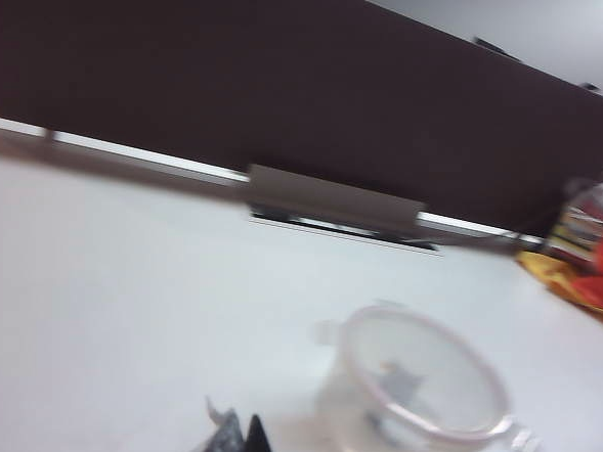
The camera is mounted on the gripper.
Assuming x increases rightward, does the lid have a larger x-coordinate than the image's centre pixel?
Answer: yes
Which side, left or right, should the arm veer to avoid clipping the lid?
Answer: left
